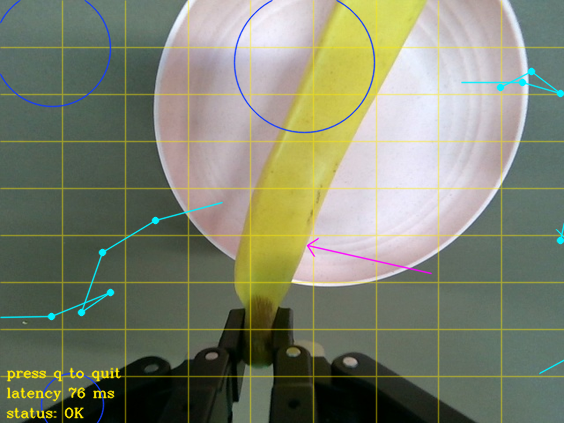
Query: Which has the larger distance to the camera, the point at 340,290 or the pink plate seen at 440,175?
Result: The point at 340,290
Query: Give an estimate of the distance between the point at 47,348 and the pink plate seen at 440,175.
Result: 34.9 centimetres
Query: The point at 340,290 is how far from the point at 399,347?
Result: 7.9 centimetres
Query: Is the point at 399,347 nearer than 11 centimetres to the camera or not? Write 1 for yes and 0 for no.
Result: 0
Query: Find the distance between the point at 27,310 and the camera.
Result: 28.1 centimetres
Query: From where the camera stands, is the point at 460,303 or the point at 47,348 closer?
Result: The point at 460,303
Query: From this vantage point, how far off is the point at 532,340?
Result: 27.3 centimetres
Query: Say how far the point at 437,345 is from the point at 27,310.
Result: 34.1 centimetres
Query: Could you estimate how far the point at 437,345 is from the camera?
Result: 27.9 centimetres
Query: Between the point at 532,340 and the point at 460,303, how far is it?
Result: 7.5 centimetres
